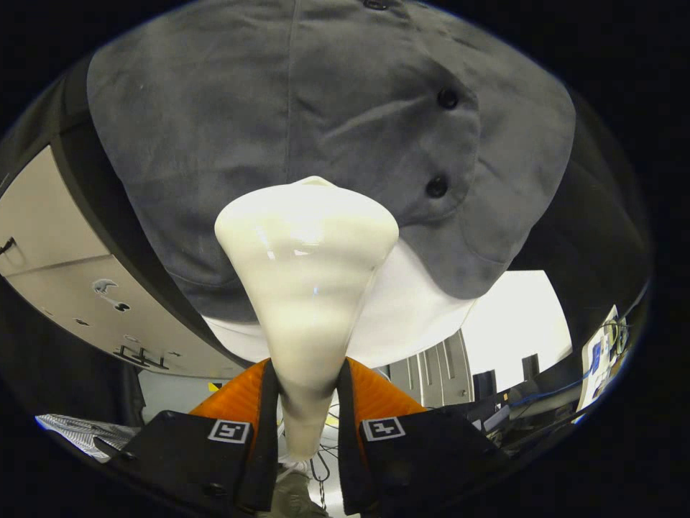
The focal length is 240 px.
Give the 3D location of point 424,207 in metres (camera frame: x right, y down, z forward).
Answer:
(0.061, -0.044, 0.167)

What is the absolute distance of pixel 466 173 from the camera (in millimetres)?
152

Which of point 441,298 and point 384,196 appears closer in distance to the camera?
point 384,196

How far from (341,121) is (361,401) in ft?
0.56

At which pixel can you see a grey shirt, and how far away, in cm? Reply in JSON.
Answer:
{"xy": [272, 129], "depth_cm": 11.4}

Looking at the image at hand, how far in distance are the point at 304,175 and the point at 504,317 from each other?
678mm

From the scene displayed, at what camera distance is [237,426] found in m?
0.06

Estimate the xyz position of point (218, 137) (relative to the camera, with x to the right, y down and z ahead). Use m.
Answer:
(-0.070, -0.084, 0.107)

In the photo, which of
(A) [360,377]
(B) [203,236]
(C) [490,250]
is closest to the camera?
(A) [360,377]

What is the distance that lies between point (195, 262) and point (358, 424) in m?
0.17

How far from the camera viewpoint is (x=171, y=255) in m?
0.15

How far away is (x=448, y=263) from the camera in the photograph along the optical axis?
0.21m

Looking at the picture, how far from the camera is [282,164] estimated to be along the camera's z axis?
13.0cm

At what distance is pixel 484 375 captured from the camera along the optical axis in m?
0.43

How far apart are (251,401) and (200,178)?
0.15 m

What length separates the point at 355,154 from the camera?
0.14 meters

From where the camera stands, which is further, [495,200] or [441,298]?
[441,298]

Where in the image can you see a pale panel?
(57,273)

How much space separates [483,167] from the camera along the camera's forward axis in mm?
151
